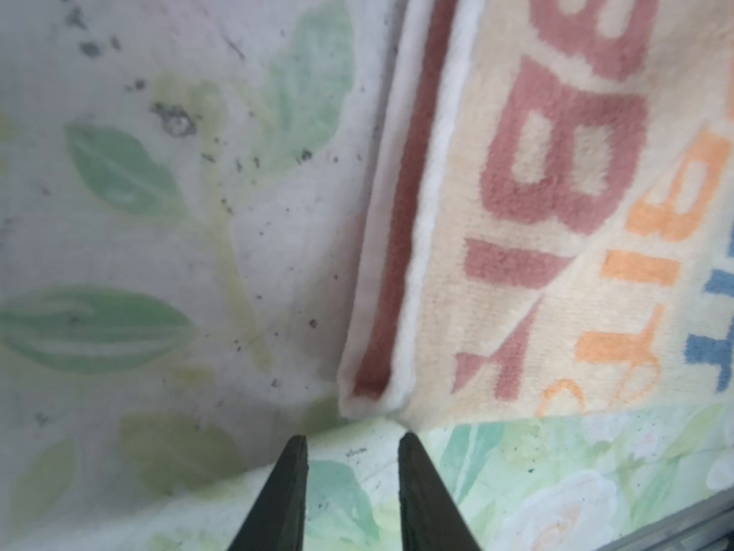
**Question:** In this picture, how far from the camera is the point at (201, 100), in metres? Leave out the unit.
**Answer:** 0.067

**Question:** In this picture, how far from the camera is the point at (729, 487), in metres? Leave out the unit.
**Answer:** 0.244

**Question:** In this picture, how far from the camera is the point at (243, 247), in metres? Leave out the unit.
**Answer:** 0.079

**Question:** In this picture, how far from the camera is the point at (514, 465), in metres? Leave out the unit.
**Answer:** 0.145

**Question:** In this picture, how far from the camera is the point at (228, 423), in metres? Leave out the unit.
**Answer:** 0.092

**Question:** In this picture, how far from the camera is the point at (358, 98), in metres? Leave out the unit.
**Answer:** 0.077

